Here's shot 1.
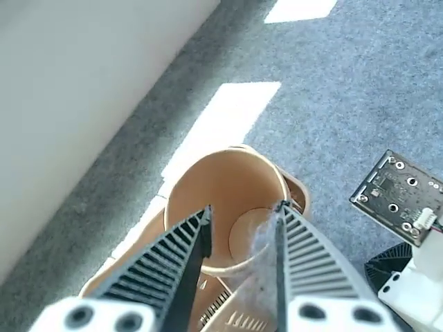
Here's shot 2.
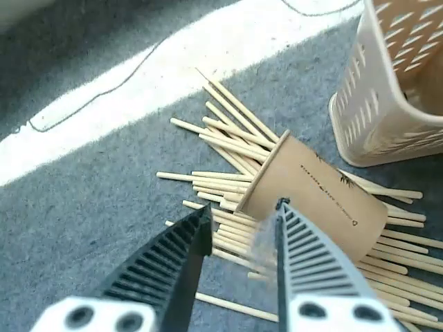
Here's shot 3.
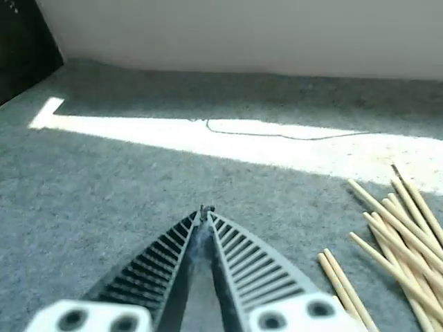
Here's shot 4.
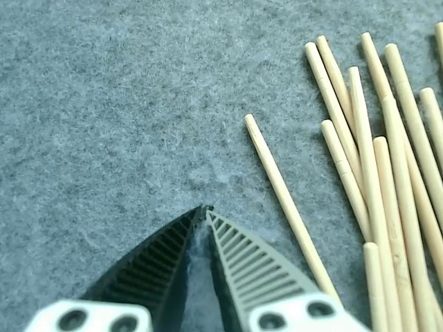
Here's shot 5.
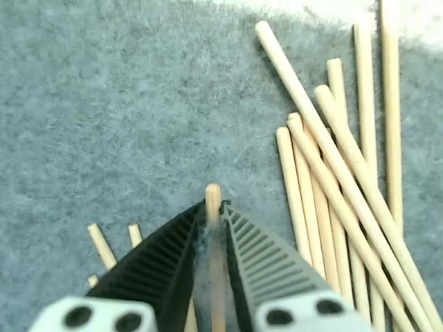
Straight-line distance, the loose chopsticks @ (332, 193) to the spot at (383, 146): 3.1 centimetres.
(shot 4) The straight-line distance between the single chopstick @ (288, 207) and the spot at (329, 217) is 1.9 centimetres.
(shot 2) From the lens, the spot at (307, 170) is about 21.0 centimetres away.
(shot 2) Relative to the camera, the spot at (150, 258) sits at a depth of 10.2 centimetres.
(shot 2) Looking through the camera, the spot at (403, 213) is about 25.5 centimetres away.
